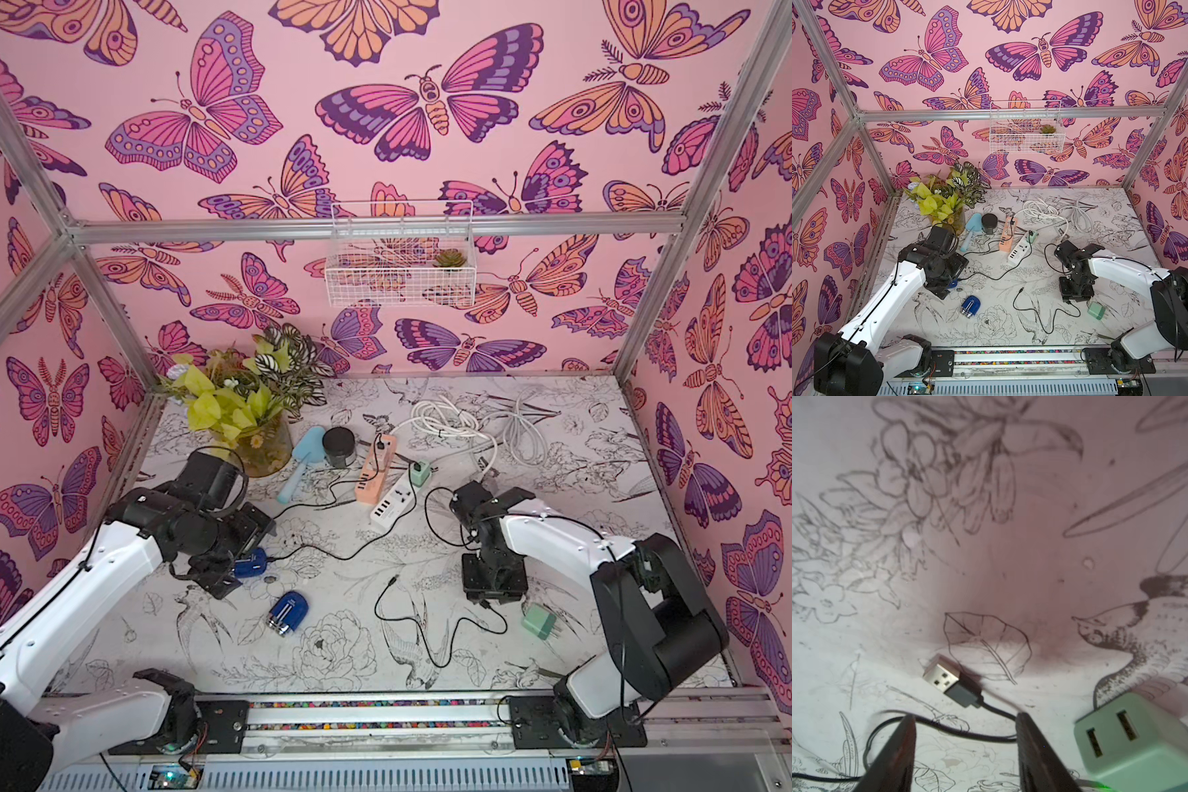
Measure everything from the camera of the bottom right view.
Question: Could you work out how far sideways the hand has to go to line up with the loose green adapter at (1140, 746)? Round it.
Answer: Close to 0.07 meters to the right.

